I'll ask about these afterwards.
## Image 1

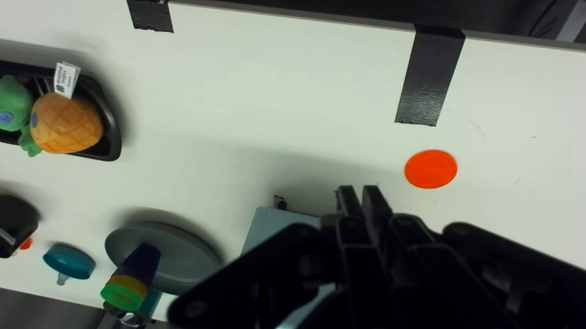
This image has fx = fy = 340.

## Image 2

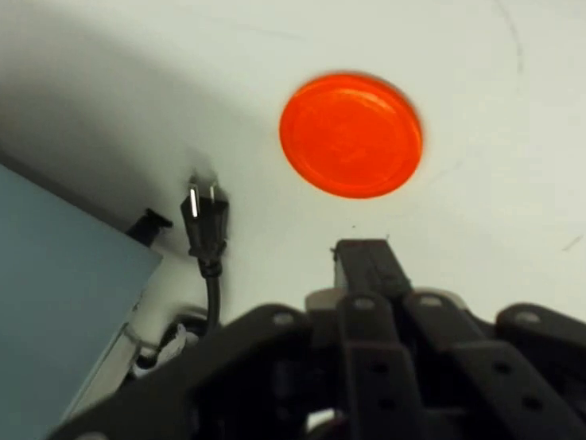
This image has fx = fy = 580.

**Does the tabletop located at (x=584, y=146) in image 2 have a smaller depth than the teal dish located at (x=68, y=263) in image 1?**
yep

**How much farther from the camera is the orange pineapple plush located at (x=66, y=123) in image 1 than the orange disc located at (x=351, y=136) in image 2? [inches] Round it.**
6 inches

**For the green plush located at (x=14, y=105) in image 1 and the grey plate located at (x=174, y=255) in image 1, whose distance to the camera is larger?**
the grey plate

